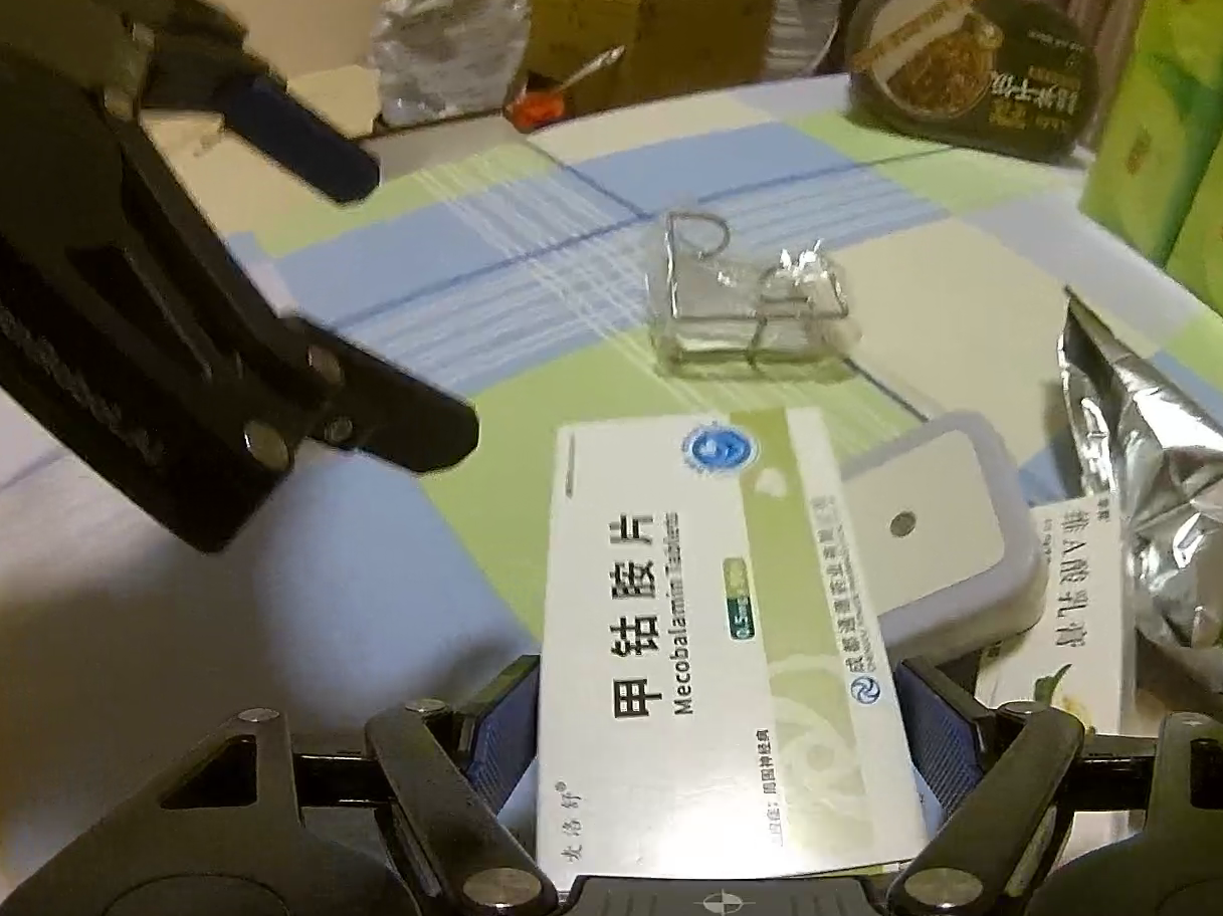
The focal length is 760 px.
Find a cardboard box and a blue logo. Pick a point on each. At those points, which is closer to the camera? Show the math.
Cardboard box: at (692, 15), depth ≈ 101.2 cm
Blue logo: at (715, 451), depth ≈ 16.2 cm
Depths: 16.2 < 101.2
Closer: blue logo
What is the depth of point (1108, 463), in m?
0.238
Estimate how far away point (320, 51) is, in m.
1.157
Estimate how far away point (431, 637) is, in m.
0.181
